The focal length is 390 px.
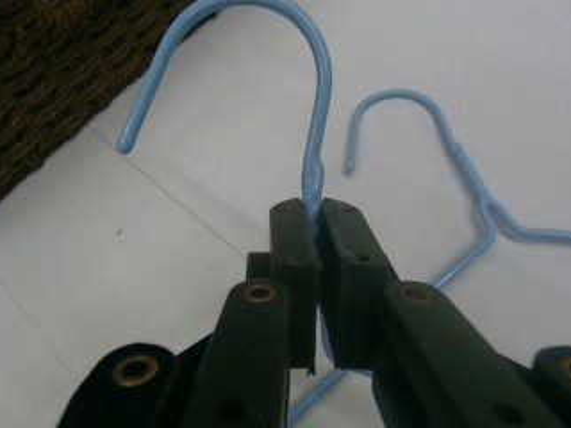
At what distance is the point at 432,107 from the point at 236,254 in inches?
5.19

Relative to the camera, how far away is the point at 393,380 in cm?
6.9

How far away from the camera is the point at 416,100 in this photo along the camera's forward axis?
0.217 metres

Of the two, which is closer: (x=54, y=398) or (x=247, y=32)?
(x=54, y=398)

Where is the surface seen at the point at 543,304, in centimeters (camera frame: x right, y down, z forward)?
(11.0, 3.8, 16.7)

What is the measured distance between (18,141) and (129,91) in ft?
0.230

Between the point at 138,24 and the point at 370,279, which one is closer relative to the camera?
the point at 370,279

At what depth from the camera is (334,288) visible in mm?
80

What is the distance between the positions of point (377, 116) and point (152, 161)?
0.129 m

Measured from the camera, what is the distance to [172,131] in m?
0.226

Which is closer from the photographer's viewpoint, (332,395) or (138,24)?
(332,395)

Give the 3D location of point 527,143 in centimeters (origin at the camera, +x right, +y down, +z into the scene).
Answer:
(12.3, -3.6, 20.0)

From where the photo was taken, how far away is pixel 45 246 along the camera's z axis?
203 millimetres

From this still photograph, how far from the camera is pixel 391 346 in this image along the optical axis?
0.227 ft

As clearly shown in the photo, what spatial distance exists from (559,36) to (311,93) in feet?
0.482

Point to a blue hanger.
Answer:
(320, 98)

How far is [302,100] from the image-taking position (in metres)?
0.226

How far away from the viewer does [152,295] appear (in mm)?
186
